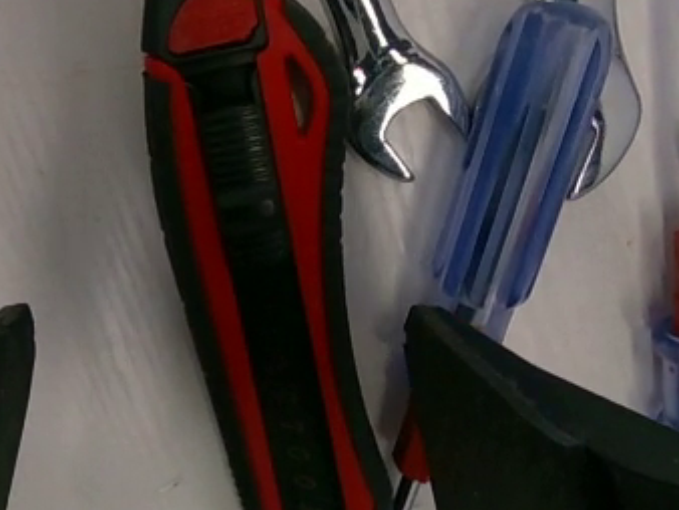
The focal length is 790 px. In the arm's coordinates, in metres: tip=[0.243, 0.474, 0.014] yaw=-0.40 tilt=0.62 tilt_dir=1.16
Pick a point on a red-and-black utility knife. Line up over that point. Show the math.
Red-and-black utility knife: pixel (246, 79)
Spot straight below the gripper: (216, 324)
Gap right in the image ≈ 0.006 m
Gap up in the image ≈ 0.046 m
Image right, in the arm's axes = (cos(yaw), sin(yaw)) = (cos(-0.40), sin(-0.40)) = (0.921, -0.389)
Image up, in the arm's axes = (-sin(yaw), cos(yaw)) = (0.389, 0.921)
Move = gap right · image right + gap up · image up = 0.006 · (0.921, -0.389) + 0.046 · (0.389, 0.921) = (0.023, 0.040) m
Goal = tip + move = (0.243, 0.474) + (0.023, 0.040) = (0.266, 0.514) m
Length of the move = √(0.023² + 0.040²) = 0.046 m
Lined up already (within 0.02 m)? 0.046 ≥ 0.02, so no
